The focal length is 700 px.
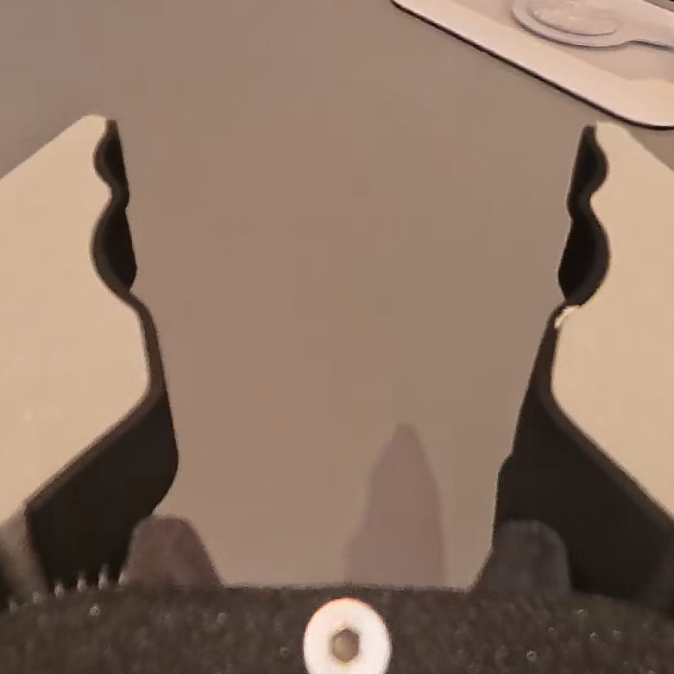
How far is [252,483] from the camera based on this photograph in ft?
0.735

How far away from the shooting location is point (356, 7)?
0.442m

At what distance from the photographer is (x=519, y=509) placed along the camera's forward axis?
217mm

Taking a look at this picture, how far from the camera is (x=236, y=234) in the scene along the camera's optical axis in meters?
0.290

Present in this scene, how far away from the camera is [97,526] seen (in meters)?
0.075

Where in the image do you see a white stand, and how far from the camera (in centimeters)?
[582,38], 41.5 centimeters

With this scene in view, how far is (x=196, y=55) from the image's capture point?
1.251 ft

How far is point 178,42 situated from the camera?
39.2 centimetres

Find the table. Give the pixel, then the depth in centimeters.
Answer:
[63,38], 38.4 centimeters

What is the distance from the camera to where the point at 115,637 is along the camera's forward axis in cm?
5.7

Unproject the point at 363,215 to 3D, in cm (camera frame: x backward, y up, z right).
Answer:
(-30.2, 5.8, 1.2)
